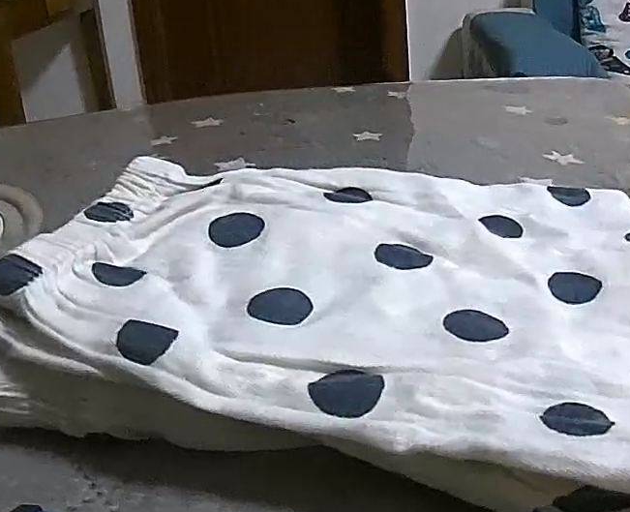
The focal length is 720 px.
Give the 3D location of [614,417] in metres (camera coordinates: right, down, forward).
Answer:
(0.079, 0.041, 0.175)

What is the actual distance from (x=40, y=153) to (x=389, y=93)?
0.302 meters

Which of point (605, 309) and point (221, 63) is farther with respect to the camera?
point (221, 63)

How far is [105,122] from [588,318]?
51.2 cm

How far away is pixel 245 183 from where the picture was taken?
0.980 feet

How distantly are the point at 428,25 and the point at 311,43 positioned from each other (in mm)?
449

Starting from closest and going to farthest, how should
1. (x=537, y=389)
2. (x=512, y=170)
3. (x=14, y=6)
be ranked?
(x=537, y=389) → (x=512, y=170) → (x=14, y=6)

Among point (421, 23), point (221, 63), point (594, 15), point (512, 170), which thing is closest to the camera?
point (512, 170)

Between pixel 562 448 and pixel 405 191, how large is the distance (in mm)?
158

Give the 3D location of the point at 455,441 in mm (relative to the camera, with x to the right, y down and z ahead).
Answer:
(35, 46, 174)

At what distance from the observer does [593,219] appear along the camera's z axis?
0.295 metres

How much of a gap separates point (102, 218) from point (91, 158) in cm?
27.4

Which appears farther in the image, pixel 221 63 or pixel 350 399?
pixel 221 63

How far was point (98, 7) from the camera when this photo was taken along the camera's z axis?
86.85 inches

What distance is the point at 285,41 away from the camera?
245.3 centimetres

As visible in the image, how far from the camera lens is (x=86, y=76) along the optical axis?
232.7 centimetres

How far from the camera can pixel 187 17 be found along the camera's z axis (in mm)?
2407

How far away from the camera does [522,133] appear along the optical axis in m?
0.493

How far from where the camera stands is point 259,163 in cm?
47.3

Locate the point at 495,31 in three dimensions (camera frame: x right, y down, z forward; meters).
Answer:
(0.441, -0.557, 1.676)

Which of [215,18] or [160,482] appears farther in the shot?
[215,18]

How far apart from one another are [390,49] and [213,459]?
216.6 centimetres

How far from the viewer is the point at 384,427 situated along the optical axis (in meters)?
0.182
